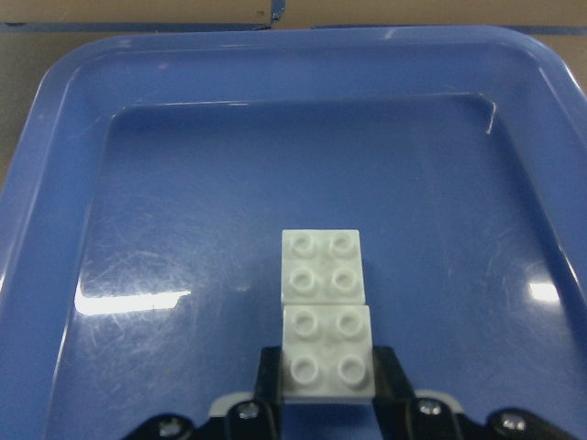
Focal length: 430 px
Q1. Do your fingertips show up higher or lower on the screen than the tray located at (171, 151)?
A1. Lower.

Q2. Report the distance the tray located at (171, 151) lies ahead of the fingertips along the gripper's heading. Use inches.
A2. 2.9in.

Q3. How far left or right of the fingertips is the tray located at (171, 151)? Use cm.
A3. 7.7cm left.

